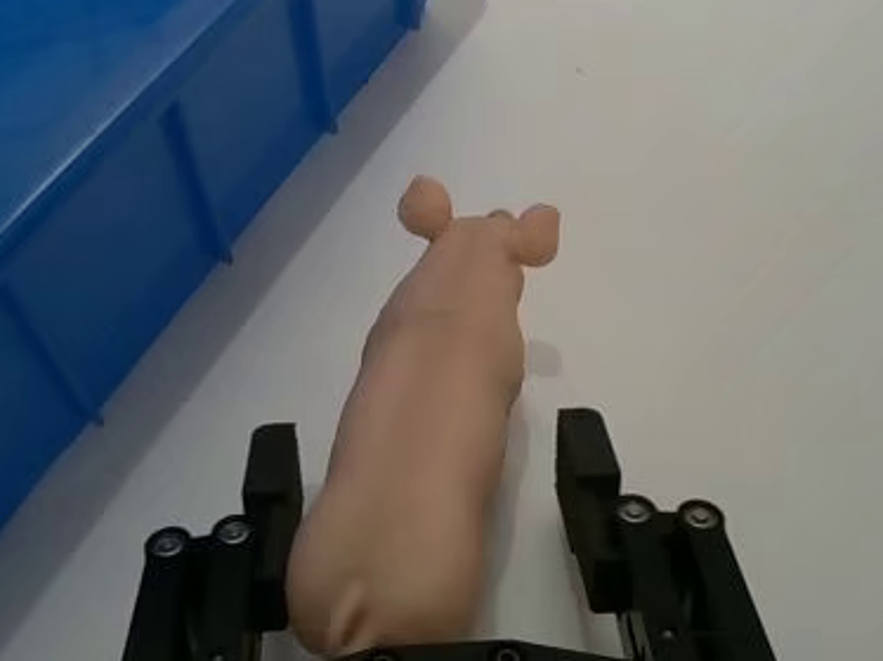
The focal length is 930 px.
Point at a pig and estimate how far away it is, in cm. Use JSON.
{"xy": [430, 376], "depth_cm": 16.1}
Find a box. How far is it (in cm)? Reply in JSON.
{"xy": [334, 1], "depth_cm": 22.1}
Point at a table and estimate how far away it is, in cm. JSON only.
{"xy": [829, 119], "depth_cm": 24.9}
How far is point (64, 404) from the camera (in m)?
0.186
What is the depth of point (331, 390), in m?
0.203
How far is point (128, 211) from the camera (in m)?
0.178
